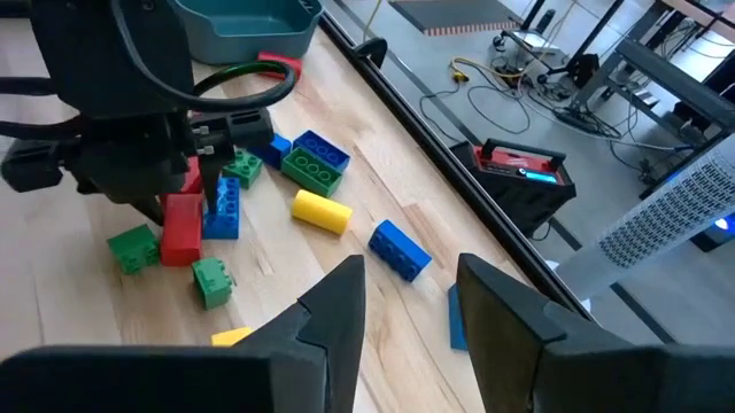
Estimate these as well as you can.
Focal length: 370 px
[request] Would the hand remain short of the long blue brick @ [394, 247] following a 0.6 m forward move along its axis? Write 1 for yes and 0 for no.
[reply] 0
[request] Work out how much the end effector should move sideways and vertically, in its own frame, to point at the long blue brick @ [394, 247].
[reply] To center the long blue brick @ [394, 247] on the tool axis, the gripper moves 0.012 m to the right and 0.118 m down.
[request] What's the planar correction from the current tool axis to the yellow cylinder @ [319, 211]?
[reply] Shift 0.066 m to the left and 0.085 m down.
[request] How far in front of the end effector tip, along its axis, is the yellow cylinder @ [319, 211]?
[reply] Something like 0.270 m.
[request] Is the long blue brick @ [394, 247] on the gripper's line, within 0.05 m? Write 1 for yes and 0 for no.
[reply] 0
